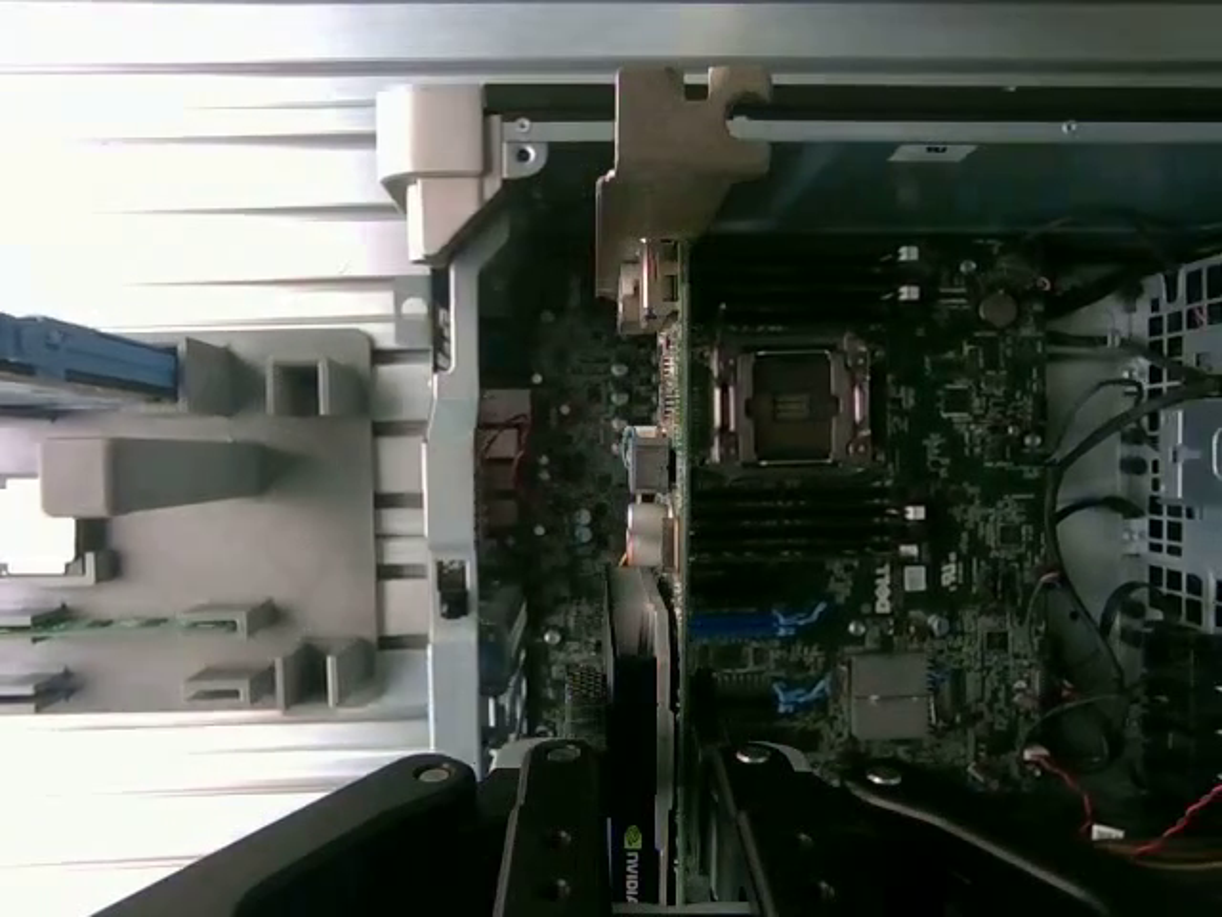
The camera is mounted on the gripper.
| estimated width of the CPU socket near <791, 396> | 83 mm |
